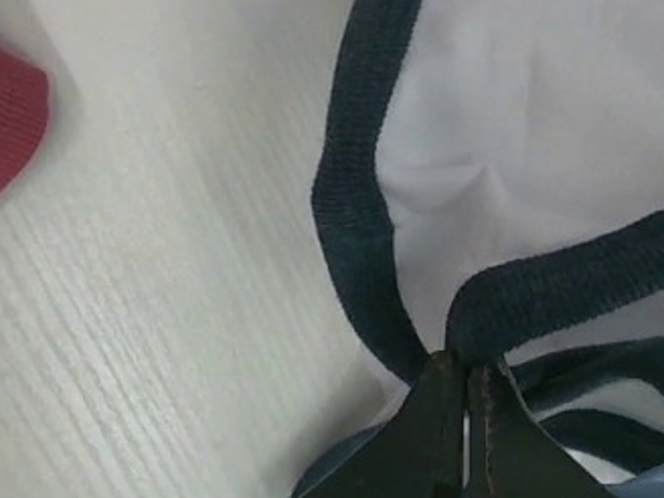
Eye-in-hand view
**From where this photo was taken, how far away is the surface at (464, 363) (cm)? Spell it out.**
Thirteen centimetres

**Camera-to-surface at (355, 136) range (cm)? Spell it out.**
Sixteen centimetres

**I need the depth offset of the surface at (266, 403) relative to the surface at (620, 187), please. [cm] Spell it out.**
Nine centimetres

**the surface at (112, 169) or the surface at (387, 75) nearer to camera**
The surface at (387, 75)

